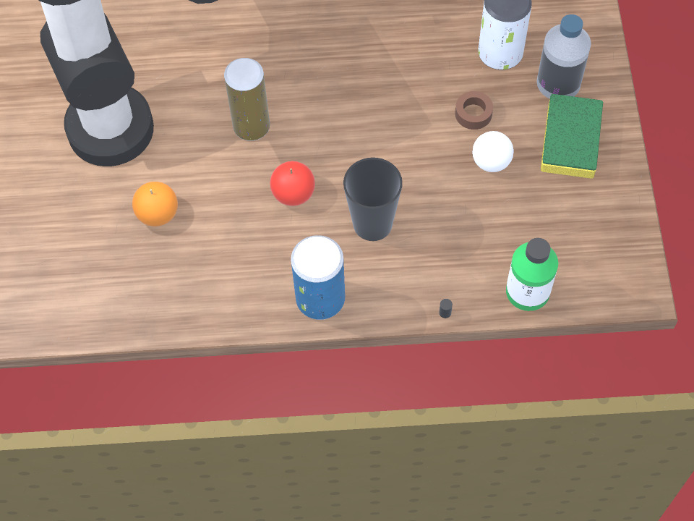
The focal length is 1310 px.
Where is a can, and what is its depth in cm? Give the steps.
Location: (247, 98)
Endpoints: (228, 101), (266, 96)
Span in pixels = √((266 − 228)² + (101 − 96)²) = 38 px
Physical span ≈ 5.1 cm
Distance = focal length × physical span / span in pixels = 1310 × 5.1 / 38 = 175.8 cm
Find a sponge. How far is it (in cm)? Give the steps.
Location: (572, 136)
Endpoints: (545, 133), (598, 139)
Span in pixels = √((598 − 545)² + (139 − 133)²) = 53 px
Physical span ≈ 7.4 cm
Distance = focal length × physical span / span in pixels = 1310 × 7.4 / 53 = 182.9 cm
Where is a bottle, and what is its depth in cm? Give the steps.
Location: (564, 58)
Endpoints: (542, 52), (586, 61)
Span in pixels = √((586 − 542)² + (61 − 52)²) = 45 px
Physical span ≈ 6.3 cm
Distance = focal length × physical span / span in pixels = 1310 × 6.3 / 45 = 183.4 cm
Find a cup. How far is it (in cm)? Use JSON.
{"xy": [372, 191], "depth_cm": 177.3}
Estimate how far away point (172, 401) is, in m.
2.392
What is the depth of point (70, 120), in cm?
184.0
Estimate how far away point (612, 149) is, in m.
1.845
